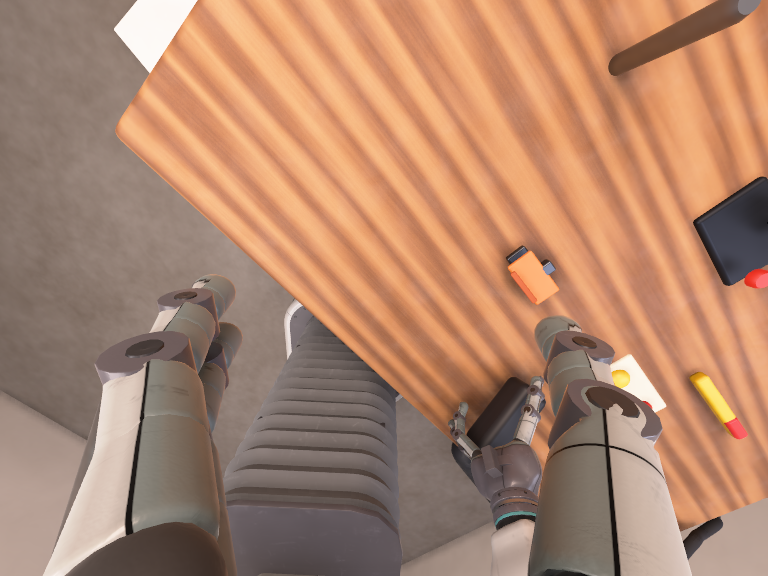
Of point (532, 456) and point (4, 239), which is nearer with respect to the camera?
point (532, 456)

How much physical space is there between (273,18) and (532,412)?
0.595 m

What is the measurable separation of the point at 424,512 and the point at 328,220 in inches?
81.41

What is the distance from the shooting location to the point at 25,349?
1364 millimetres

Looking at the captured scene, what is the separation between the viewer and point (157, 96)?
0.345 meters

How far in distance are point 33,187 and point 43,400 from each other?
114.0cm

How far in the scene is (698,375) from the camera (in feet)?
1.554

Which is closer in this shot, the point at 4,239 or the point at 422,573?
the point at 4,239

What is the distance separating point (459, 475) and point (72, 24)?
2.519 meters

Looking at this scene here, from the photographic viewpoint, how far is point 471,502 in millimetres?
1733

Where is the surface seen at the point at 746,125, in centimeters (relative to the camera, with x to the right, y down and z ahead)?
(44.5, -20.0, 34.7)

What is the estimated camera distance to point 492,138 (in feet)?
1.169

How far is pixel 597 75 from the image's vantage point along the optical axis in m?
0.331

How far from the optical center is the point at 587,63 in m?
0.327

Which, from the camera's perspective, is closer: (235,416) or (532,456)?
(532,456)

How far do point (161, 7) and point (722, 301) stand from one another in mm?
1546

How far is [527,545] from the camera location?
28.6 centimetres

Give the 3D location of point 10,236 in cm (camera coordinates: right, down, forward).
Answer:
(-153.2, -21.1, 115.9)

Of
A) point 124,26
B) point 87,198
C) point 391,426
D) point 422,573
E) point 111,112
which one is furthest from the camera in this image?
point 422,573

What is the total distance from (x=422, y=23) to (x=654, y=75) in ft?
0.910

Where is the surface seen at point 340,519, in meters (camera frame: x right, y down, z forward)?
(-0.061, 0.327, 0.398)

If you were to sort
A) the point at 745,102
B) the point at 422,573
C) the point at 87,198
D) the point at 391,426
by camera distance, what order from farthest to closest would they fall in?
the point at 422,573 > the point at 87,198 > the point at 391,426 > the point at 745,102

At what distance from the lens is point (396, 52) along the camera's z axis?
1.067 feet
